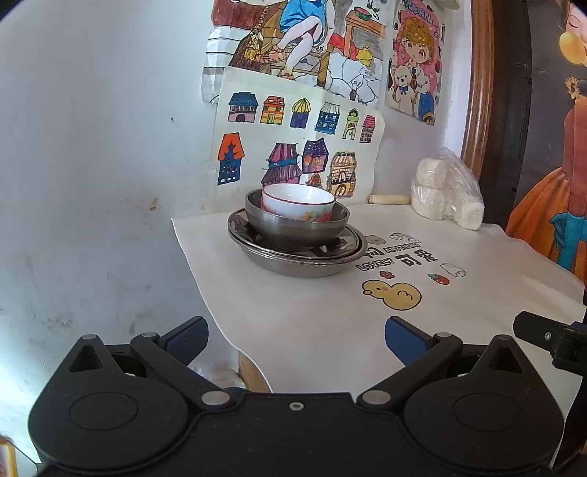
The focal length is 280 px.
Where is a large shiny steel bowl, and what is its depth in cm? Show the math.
Pixel: (286, 232)
Edges: (247, 214), (342, 230)
Span in the image = √((342 − 247)² + (230 − 214)²) = 96 px
Physical span ≈ 10.8 cm
Distance = focal length × physical span ÷ span in the image = 280 × 10.8 ÷ 96 = 31.5 cm
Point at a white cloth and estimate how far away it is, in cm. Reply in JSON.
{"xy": [312, 335], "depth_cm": 21.5}
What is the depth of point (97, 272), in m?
0.344
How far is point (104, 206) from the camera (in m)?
0.317
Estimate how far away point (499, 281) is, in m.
0.349
